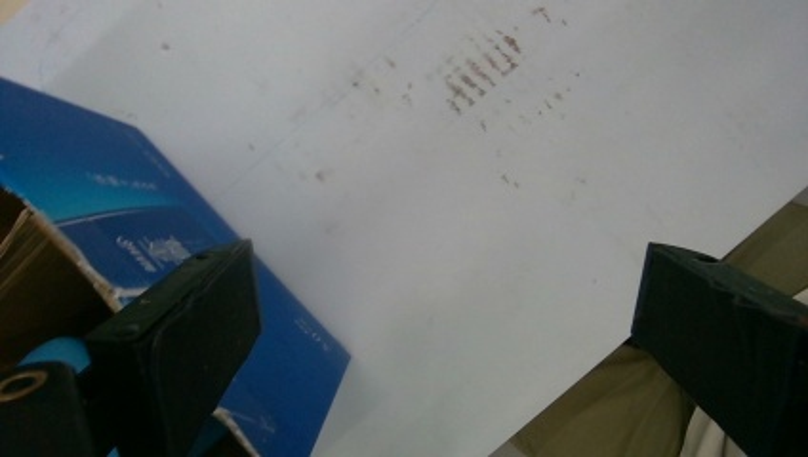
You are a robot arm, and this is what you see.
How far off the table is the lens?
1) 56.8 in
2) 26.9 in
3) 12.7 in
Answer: 3)
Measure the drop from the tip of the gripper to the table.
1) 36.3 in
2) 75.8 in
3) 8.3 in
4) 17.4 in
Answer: 3)
